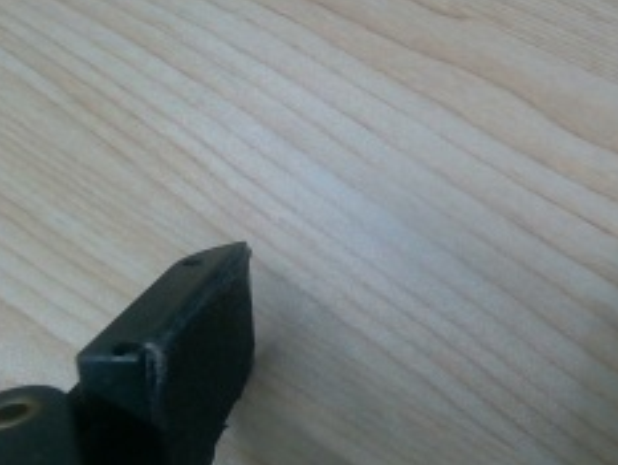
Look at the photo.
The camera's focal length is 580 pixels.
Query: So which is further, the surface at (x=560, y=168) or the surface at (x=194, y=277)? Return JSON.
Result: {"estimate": "surface at (x=560, y=168)"}
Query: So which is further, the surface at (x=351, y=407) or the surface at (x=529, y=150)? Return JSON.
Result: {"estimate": "surface at (x=529, y=150)"}
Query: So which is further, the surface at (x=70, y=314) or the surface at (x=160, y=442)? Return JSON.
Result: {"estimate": "surface at (x=70, y=314)"}
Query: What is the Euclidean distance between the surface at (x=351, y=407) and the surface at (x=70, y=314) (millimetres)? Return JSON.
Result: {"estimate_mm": 57}
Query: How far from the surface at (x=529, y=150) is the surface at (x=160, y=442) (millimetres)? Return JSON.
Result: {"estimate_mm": 95}
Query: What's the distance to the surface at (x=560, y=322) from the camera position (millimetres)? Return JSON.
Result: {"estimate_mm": 102}
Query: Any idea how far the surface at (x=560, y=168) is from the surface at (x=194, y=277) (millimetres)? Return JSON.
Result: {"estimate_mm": 81}
